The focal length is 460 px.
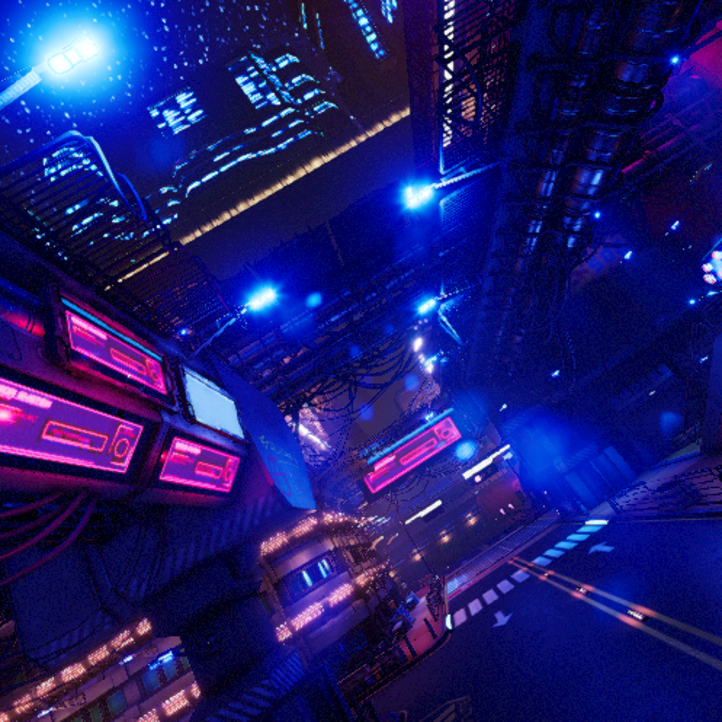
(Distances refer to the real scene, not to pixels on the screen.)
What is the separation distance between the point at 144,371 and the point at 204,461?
138 inches

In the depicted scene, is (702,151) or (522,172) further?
(702,151)

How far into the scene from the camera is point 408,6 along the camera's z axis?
4612 centimetres

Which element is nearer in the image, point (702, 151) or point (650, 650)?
point (650, 650)

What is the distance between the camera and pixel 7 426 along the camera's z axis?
714cm

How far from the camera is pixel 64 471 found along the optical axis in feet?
27.2

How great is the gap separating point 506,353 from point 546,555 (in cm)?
1254

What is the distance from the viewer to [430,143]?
62490mm

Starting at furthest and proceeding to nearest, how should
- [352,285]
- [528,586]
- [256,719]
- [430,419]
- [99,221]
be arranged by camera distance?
[430,419] → [352,285] → [528,586] → [256,719] → [99,221]

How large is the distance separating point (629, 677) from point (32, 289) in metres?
14.7

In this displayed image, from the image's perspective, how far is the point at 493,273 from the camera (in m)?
20.4

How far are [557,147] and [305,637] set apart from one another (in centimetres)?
2838

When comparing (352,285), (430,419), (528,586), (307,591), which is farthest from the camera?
(430,419)

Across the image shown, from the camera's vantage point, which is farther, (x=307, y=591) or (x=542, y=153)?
(x=307, y=591)

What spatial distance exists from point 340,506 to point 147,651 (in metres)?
21.5

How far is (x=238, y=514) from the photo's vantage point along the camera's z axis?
586 inches

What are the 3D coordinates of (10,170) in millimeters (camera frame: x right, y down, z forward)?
(-5692, -3103, 7852)

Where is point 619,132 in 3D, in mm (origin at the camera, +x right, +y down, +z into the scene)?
(7341, -6454, 12917)

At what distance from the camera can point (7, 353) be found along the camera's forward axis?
23.0 ft

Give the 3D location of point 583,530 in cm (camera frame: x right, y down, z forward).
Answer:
(1334, 1016, 2719)

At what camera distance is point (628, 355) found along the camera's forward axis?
35821 mm

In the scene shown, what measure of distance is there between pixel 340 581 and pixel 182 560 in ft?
57.2

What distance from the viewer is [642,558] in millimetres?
15939
